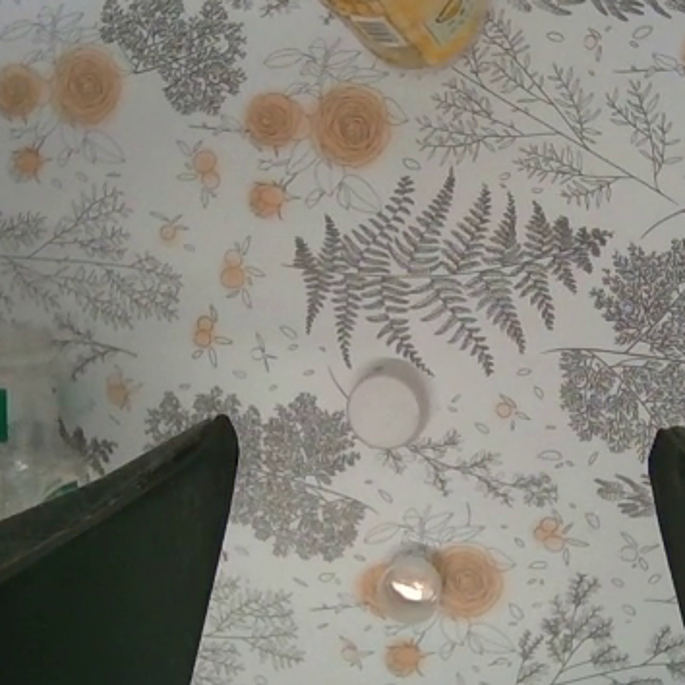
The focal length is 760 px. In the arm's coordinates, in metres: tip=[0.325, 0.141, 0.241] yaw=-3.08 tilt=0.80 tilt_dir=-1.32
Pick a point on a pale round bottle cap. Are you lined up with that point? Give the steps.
Pale round bottle cap: at (384, 403)
Spot straight below the gripper: (537, 342)
Error right in the picture ≈ -0.074 m
Error up in the picture ≈ -0.031 m
Picture right, in the arm's axes = (cos(yaw), sin(yaw)) = (cos(-3.08), sin(-3.08)) = (-0.998, -0.062)
Picture up, in the arm's axes = (-sin(yaw), cos(yaw)) = (0.062, -0.998)
Move = error right × picture right + error up × picture up = -0.074 × (-0.998, -0.062) + (-0.031) × (0.062, -0.998) = (0.072, 0.036) m
Goal = tip + move = (0.325, 0.141) + (0.072, 0.036) = (0.397, 0.177) m
Distance to move = √(0.072² + 0.036²) = 0.080 m
Lined up (within 0.02 m)? 0.080 ≥ 0.02, so no
